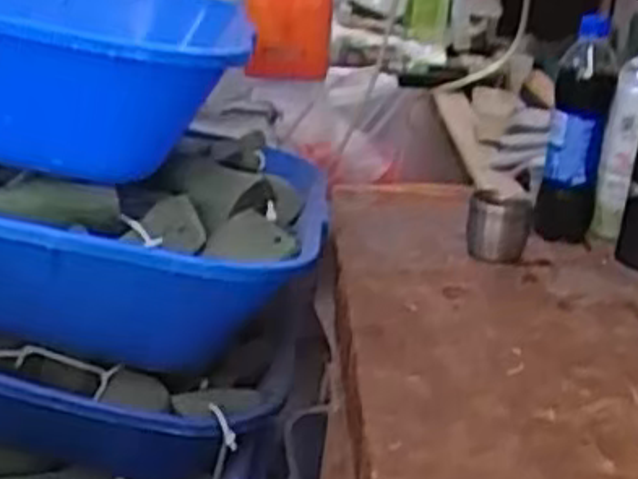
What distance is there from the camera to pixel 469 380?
0.766 meters

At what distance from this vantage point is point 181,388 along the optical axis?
42.57 inches

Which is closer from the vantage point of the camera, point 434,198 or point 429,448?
point 429,448

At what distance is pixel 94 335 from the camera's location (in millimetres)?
1030

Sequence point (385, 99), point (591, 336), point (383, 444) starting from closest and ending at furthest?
point (383, 444)
point (591, 336)
point (385, 99)

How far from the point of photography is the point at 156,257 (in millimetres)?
888

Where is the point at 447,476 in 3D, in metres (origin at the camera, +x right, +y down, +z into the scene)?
(0.082, 0.151, 0.644)

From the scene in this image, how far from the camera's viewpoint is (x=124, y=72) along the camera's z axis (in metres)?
1.024

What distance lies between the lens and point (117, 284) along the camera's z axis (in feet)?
3.085

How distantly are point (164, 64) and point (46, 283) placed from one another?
240mm

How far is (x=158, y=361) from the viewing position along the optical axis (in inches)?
42.32

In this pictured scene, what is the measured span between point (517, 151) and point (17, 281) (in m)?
0.674

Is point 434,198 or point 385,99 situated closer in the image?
point 434,198

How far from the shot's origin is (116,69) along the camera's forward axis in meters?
1.018

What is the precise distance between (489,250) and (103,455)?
1.543 feet

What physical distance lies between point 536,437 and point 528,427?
13 mm

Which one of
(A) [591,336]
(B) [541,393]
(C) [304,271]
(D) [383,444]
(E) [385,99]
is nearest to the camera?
(D) [383,444]

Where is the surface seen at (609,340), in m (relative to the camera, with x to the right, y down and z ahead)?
(0.243, 0.084, 0.851)

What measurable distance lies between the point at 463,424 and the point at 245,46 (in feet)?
1.449

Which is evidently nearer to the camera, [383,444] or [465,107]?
[383,444]

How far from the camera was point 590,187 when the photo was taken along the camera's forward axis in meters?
1.021

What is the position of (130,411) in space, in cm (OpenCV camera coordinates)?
(-19.2, 17.5, 102.7)

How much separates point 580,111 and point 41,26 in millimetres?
534
